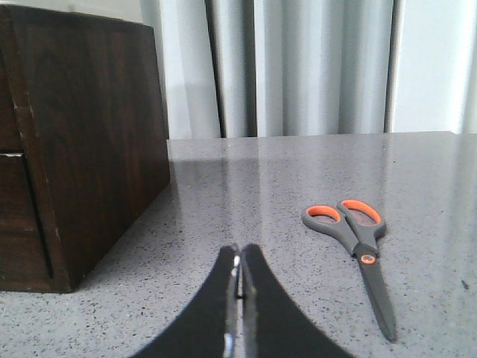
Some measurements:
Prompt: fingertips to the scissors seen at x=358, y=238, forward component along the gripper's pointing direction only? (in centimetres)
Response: 18.7 centimetres.

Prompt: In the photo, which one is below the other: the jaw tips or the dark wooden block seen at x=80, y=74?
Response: The jaw tips.

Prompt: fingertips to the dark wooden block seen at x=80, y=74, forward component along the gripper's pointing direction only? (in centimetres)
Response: 20.5 centimetres.

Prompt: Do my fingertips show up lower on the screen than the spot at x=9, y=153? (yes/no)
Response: Yes.

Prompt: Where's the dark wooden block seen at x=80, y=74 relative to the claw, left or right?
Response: Left.

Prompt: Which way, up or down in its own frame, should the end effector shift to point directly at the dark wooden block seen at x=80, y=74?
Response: Up.

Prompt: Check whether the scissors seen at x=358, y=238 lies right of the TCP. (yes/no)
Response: Yes.

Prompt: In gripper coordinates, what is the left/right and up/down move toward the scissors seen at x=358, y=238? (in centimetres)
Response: 10.8 centimetres right, 10.1 centimetres down.

